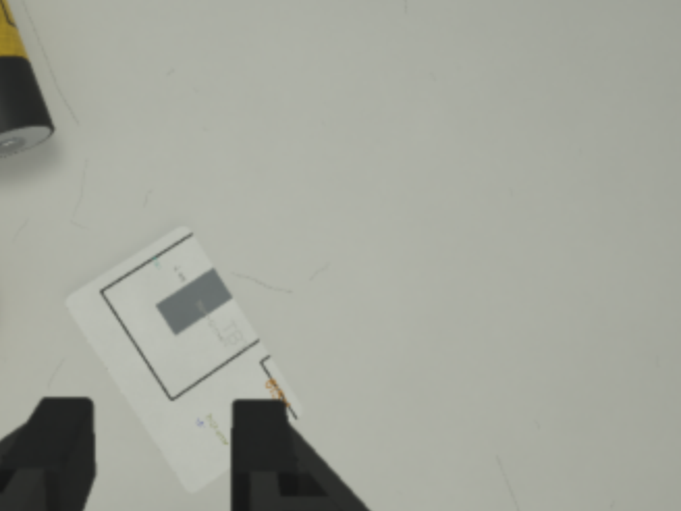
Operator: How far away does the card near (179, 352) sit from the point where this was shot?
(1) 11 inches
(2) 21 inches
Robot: 1
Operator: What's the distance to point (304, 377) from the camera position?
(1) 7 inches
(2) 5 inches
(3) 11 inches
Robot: 3
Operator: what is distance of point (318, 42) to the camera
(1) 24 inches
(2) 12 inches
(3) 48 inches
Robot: 2
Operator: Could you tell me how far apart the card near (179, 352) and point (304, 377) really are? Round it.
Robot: 2 inches
